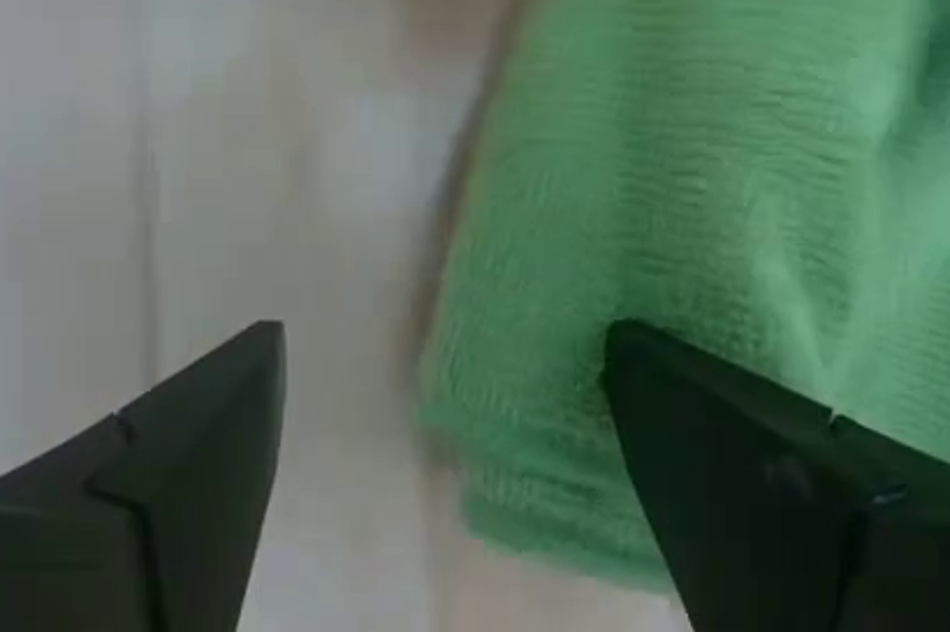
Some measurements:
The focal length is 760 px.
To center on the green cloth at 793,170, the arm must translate right.
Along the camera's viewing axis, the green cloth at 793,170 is 0.101 meters out.
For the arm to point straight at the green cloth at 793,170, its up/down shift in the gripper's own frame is 0.026 meters up.
